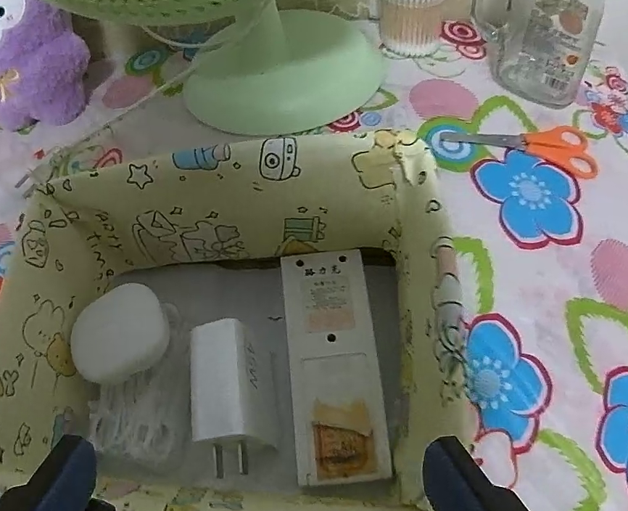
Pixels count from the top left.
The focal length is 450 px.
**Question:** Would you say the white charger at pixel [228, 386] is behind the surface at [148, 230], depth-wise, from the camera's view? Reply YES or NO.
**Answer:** NO

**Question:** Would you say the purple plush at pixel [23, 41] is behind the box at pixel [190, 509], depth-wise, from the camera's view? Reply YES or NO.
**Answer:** YES

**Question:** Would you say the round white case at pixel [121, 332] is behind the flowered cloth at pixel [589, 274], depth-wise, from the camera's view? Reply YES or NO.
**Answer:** NO

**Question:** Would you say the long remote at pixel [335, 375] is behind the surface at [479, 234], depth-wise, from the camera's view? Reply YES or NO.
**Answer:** NO

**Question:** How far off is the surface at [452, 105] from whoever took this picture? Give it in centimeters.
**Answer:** That's 33.2 centimeters.

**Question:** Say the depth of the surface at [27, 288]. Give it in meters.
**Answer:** Approximately 0.180 meters.

